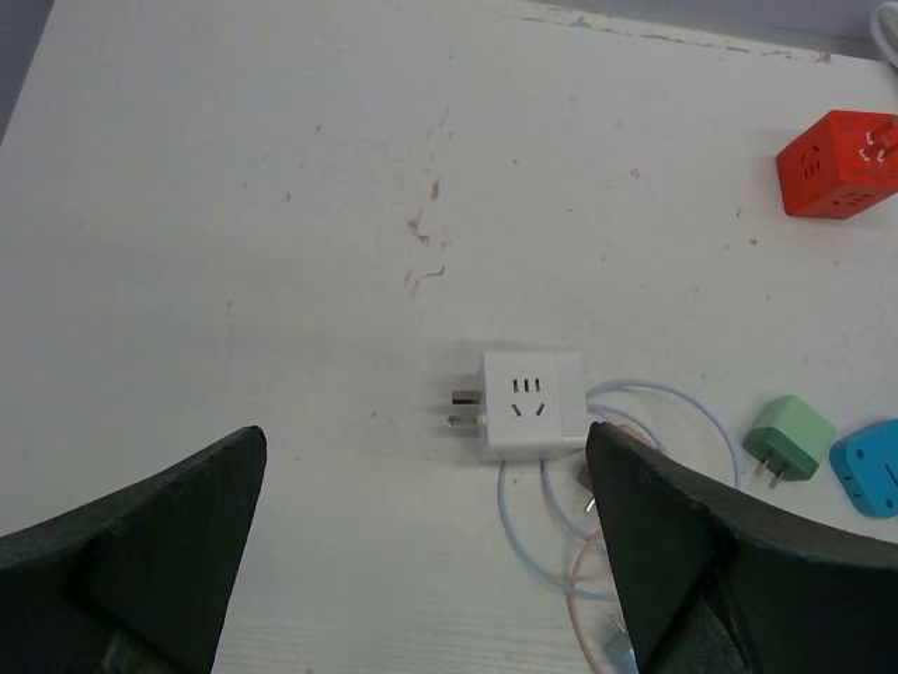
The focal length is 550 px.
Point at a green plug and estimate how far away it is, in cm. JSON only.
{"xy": [790, 438], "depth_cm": 35.9}
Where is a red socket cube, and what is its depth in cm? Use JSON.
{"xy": [836, 169], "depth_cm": 39.3}
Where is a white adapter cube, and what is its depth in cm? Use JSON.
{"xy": [531, 396], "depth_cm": 31.1}
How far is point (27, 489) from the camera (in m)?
0.323
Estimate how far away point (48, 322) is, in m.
0.351
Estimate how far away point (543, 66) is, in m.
0.456
